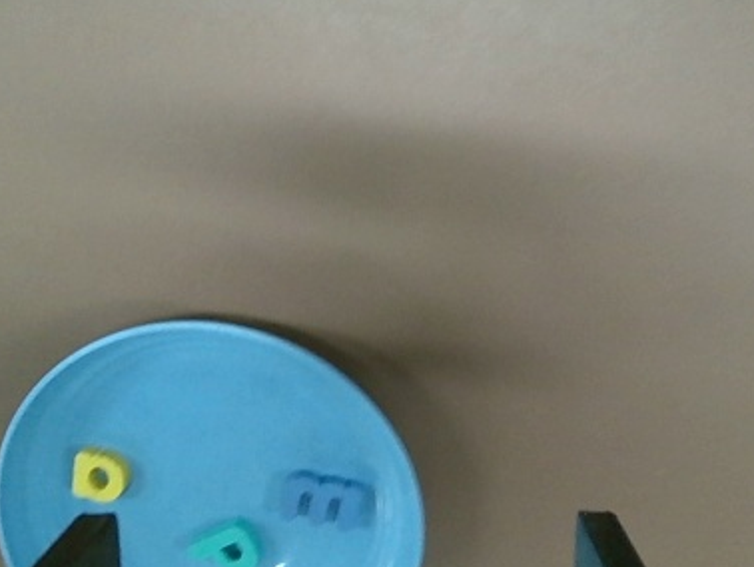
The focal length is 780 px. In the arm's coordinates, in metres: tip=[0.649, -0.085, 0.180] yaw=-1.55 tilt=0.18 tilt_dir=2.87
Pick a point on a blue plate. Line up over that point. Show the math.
Blue plate: at (270, 512)
Going straight down, the gripper lands at: (397, 268)
Gap right in the picture ≈ -0.064 m
Gap up in the picture ≈ -0.121 m
Picture right, in the arm's axes = (cos(yaw), sin(yaw)) = (cos(-1.55), sin(-1.55)) = (0.021, -1.000)
Picture up, in the arm's axes = (-sin(yaw), cos(yaw)) = (1.000, 0.021)
Move = gap right × picture right + gap up × picture up = -0.064 × (0.021, -1.000) + (-0.121) × (1.000, 0.021) = (-0.122, 0.061) m
New position = tip + move = (0.649, -0.085) + (-0.122, 0.061) = (0.527, -0.024) m
Length of the move = √((-0.122)² + 0.061²) = 0.136 m
Lined up to begin with (within 0.02 m)? 0.136 ≥ 0.02, so no
